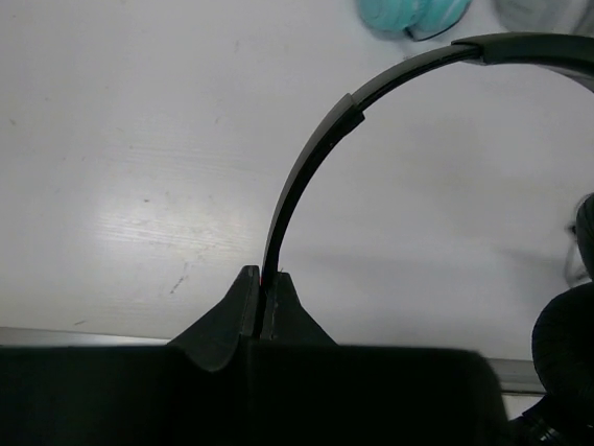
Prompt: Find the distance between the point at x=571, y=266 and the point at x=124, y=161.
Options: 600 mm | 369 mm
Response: 600 mm

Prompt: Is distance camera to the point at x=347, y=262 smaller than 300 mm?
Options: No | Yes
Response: No

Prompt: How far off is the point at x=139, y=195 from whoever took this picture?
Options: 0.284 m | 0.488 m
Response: 0.488 m

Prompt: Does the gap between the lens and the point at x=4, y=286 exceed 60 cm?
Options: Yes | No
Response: No

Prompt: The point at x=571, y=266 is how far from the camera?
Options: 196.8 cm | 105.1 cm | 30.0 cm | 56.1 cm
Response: 56.1 cm

